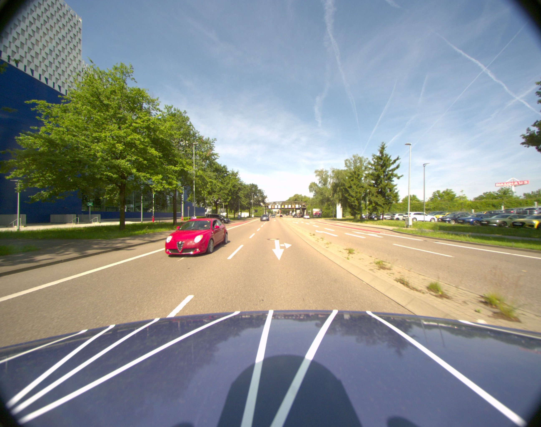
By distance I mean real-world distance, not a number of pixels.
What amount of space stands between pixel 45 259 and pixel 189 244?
545cm

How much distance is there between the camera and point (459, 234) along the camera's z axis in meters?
15.2

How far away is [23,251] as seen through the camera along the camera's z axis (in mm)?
7763

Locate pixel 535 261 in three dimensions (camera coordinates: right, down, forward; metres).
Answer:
(9.86, 1.73, 7.10)

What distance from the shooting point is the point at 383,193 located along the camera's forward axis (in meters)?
31.4

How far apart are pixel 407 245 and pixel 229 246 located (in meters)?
9.58

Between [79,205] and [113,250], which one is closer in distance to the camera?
[113,250]

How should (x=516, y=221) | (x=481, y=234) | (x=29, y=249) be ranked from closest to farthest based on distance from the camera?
1. (x=29, y=249)
2. (x=481, y=234)
3. (x=516, y=221)

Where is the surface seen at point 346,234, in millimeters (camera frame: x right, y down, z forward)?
(6261, 1578, 15836)

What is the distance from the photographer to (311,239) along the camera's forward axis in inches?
433

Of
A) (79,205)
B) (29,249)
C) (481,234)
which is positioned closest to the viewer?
(29,249)

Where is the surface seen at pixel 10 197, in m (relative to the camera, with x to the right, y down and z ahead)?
(-27.38, -1.91, 19.95)

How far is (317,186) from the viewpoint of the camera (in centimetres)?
6992

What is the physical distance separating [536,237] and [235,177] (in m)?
44.3

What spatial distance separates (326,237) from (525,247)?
9.53 meters

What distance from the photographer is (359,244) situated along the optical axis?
34.3 ft

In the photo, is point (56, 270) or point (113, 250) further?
point (113, 250)

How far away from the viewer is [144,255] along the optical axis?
8.26 m

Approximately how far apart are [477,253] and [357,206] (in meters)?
32.4

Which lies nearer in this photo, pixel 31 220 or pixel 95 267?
pixel 95 267

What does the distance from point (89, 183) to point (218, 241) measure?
12809 mm

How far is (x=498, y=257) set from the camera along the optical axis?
7.81 m

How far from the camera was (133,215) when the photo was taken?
46646 millimetres
